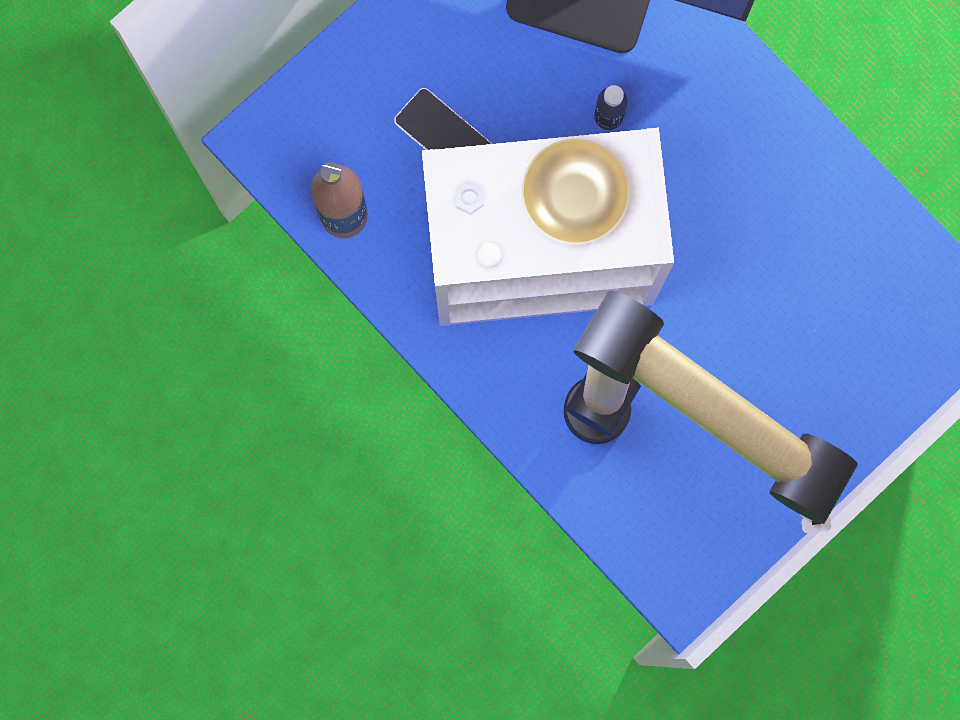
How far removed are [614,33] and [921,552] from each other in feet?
4.499

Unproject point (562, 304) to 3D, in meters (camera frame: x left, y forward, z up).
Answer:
(-0.130, 3.280, 0.087)

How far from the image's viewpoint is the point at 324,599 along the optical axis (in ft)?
13.528

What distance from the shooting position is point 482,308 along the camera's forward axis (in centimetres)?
327.9

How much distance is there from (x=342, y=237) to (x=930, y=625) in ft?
5.090

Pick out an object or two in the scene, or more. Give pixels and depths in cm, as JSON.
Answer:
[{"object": "phone", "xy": [436, 124], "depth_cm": 332.9}, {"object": "bottle", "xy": [339, 200], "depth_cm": 309.9}]

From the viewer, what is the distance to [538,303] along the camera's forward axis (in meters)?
3.280

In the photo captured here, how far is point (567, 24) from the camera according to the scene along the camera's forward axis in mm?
3351

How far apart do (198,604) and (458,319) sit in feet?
3.723

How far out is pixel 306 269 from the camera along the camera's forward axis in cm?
421.6

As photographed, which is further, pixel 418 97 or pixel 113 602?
pixel 113 602

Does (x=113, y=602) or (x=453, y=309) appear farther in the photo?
(x=113, y=602)

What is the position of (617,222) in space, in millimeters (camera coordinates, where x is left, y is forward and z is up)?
(-192, 2908, 192)

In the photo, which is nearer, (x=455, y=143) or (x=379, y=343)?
(x=455, y=143)

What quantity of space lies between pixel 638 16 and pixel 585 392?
0.706 meters

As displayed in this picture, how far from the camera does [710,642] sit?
3.061m

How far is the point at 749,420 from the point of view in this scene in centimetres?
258.2

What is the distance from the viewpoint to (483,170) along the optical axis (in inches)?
116.34
